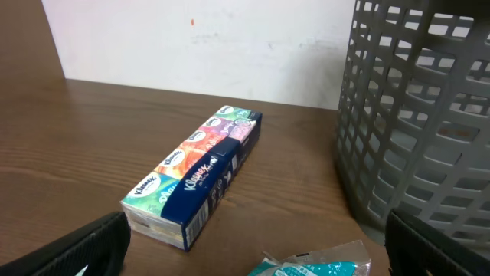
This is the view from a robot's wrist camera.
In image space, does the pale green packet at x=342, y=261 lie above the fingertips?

No.

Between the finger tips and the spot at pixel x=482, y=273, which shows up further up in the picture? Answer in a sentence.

In the picture, the finger tips appear further up.

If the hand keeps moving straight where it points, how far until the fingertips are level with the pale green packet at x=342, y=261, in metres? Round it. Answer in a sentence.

Moving straight along its axis, the tool tip reaches the level of the pale green packet at x=342, y=261 after 0.05 m.

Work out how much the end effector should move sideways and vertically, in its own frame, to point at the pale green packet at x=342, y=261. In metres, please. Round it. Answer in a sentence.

In the tool frame, pointing the fingers straight at the pale green packet at x=342, y=261 calls for a shift of 0.07 m right and 0.09 m down.

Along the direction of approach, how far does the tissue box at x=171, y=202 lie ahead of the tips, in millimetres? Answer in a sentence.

Counting only the direction the gripper points, the tissue box at x=171, y=202 is ahead of the jaw tips by 126 mm.

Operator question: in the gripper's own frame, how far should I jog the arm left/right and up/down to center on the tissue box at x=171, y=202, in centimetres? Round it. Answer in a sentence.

Aligning the claw with the tissue box at x=171, y=202 in the tool frame takes 8 cm left and 10 cm down.

